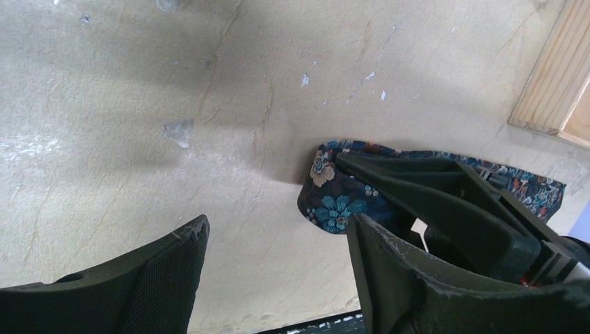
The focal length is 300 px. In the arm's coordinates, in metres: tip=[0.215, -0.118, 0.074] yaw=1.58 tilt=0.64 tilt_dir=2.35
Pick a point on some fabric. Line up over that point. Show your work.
Fabric: pixel (337, 196)
Going straight down, the gripper lands at: (241, 173)
Offset right in the image ~ 0.046 m
Offset up in the image ~ -0.006 m
Image right, in the arm's axes = (cos(yaw), sin(yaw)) = (cos(1.58), sin(1.58)) = (-0.009, 1.000)
Image up, in the arm's axes = (-sin(yaw), cos(yaw)) = (-1.000, -0.009)
Move = offset right * image right + offset up * image up = 0.046 * (-0.009, 1.000) + (-0.006) * (-1.000, -0.009) = (0.006, 0.046) m
New position = tip + move = (0.215, -0.118) + (0.006, 0.046) = (0.221, -0.072) m
Length of the move = sqrt(0.006**2 + 0.046**2) = 0.046 m
Lined up before moving (within 0.02 m)? 0.046 >= 0.02, so no
